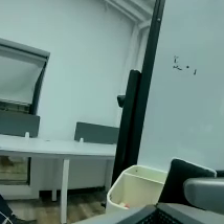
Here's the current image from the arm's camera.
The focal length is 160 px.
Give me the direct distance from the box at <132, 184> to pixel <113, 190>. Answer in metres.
0.03

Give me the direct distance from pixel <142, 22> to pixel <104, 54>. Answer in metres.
0.91

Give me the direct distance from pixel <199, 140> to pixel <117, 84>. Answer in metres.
2.28

